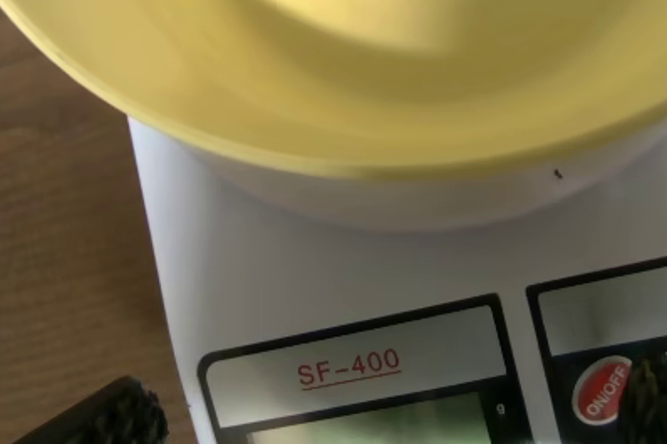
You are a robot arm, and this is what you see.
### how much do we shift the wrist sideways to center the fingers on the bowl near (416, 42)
0.006 m to the right

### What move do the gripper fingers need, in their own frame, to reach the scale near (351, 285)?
0.007 m to the left, 0.008 m up, 0.024 m forward

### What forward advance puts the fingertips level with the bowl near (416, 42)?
0.031 m

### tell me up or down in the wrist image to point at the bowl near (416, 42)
Up

